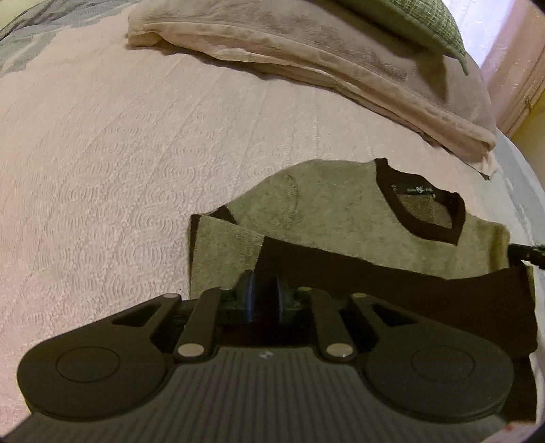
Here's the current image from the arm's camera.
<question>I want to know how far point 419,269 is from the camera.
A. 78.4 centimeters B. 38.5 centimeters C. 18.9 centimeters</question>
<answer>C</answer>
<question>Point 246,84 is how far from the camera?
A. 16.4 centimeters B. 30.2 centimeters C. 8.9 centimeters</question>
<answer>B</answer>
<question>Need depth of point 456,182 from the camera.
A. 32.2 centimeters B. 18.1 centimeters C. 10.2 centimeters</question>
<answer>A</answer>
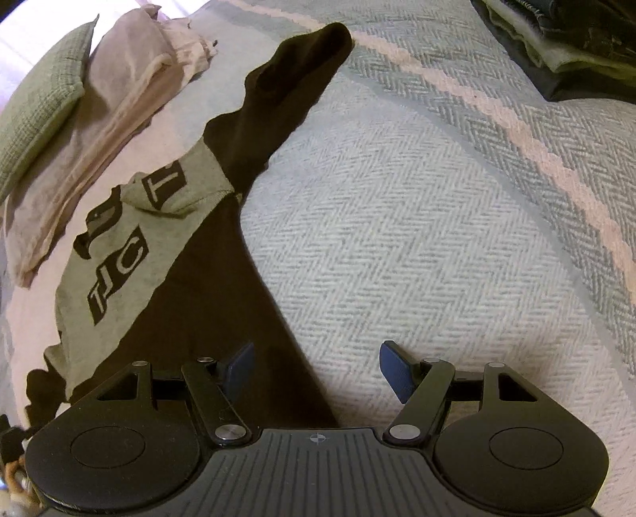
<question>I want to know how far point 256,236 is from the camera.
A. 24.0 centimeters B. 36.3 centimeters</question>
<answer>A</answer>
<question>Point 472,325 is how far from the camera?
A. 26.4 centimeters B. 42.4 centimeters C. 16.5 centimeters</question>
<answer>C</answer>
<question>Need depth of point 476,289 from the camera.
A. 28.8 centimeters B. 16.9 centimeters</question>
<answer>B</answer>
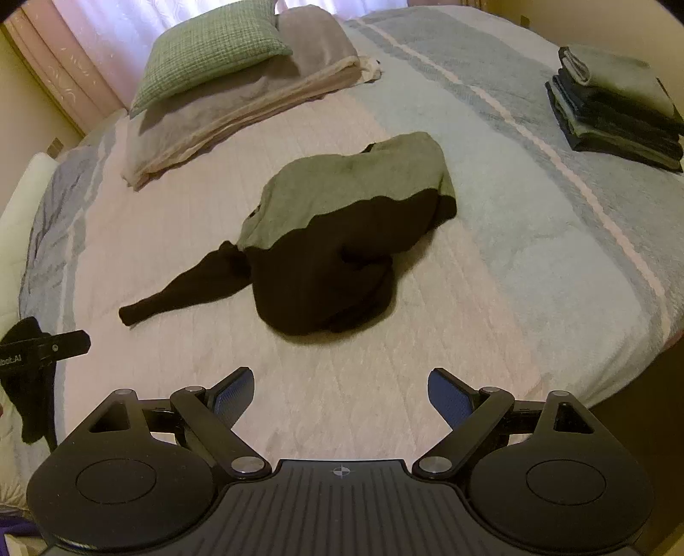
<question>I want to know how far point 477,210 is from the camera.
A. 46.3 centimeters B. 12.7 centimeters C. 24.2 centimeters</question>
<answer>A</answer>
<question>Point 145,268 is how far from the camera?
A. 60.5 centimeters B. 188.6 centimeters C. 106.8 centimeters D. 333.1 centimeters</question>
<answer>A</answer>
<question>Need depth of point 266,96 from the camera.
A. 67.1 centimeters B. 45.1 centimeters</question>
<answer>A</answer>
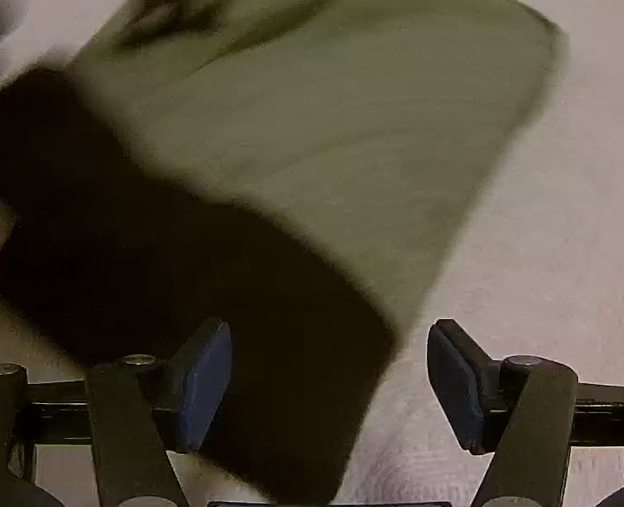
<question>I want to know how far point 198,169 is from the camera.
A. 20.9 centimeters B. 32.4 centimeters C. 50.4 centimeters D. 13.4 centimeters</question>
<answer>B</answer>
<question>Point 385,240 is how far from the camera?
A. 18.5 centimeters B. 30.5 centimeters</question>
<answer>B</answer>
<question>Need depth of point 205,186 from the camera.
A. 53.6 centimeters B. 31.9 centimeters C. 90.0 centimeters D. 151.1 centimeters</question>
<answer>B</answer>
